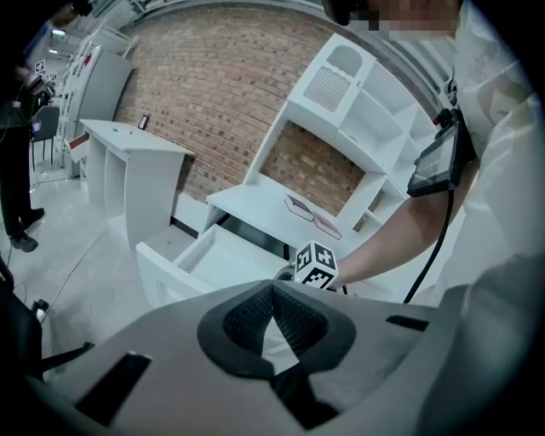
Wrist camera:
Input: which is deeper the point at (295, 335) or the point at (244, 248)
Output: point at (244, 248)
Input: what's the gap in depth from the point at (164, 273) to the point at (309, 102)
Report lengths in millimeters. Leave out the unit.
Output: 359
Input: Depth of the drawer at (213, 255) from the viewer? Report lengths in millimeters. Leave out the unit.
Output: 441
